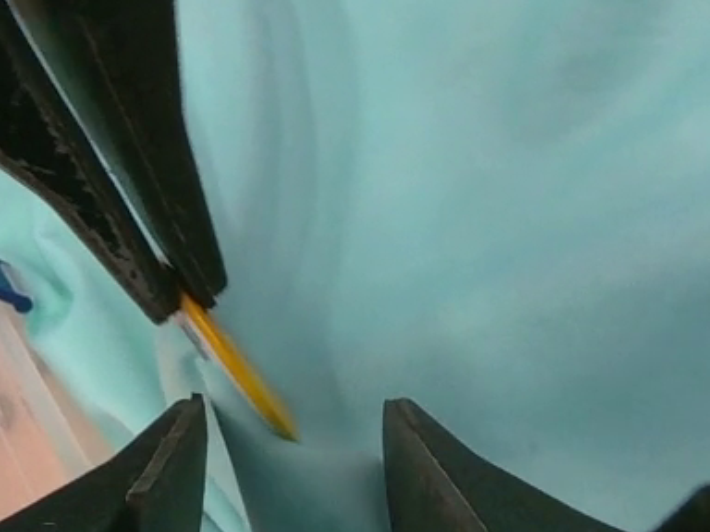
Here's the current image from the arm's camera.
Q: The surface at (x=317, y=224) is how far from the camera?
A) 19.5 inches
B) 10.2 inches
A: B
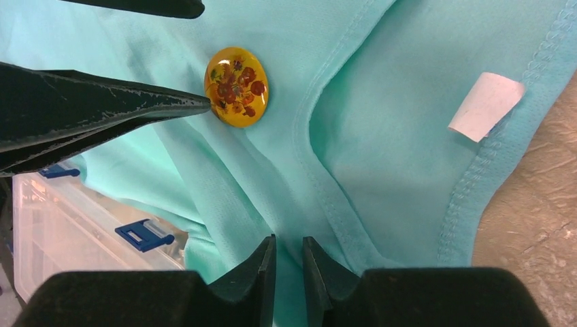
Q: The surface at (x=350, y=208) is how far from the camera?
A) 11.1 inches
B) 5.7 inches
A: B
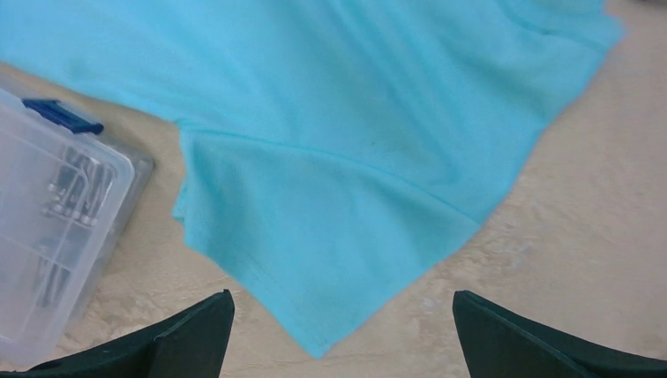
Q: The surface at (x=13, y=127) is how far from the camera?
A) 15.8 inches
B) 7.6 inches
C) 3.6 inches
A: B
